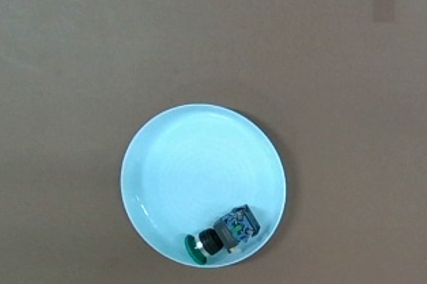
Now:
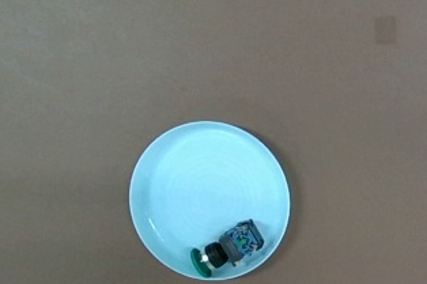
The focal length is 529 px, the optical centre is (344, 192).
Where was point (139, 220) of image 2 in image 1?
[131, 206]
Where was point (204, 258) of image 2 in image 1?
[199, 245]
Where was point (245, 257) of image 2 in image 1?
[241, 243]
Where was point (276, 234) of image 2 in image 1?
[272, 219]
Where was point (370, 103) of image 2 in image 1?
[368, 84]
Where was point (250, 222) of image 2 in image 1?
[246, 207]
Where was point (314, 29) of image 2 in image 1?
[310, 6]
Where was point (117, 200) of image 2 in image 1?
[109, 186]
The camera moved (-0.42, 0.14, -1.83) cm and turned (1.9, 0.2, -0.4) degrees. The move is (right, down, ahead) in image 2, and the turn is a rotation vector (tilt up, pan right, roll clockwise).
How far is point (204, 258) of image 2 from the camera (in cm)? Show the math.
Match in image 1: (199, 245)
Lens distortion: small
Without the rotation = (199, 245) rotated by (-1.9, -0.2, 0.4) degrees = (196, 262)
Shift in x = 196 - 204 = -8 px, too small to triangulate
Depth by eye ≈ 60.3 cm
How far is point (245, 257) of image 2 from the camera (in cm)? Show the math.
Match in image 1: (241, 243)
Lens distortion: small
Without the rotation = (241, 243) rotated by (-1.9, -0.2, 0.4) degrees = (238, 260)
Shift in x = 238 - 245 = -7 px, too small to triangulate
Depth by eye ≈ 61.4 cm
